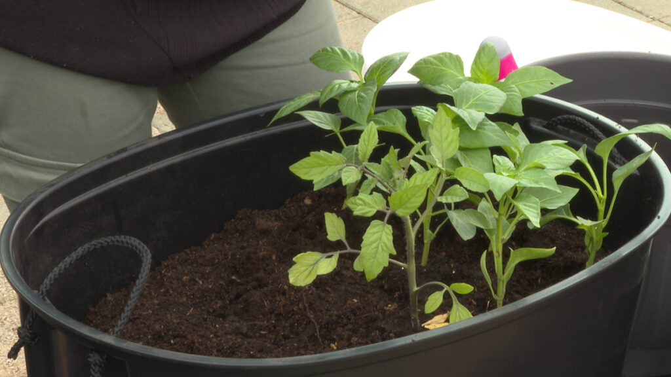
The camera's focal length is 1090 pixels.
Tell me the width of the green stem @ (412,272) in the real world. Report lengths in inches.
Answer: about 0.3 in
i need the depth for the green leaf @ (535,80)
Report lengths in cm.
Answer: about 98.9 cm
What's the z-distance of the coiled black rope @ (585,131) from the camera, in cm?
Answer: about 105.8 cm
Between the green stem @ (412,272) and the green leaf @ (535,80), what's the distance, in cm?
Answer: about 21.1 cm
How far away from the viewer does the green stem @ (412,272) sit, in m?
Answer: about 0.941 m
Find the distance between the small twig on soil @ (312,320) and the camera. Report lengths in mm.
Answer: about 984 mm
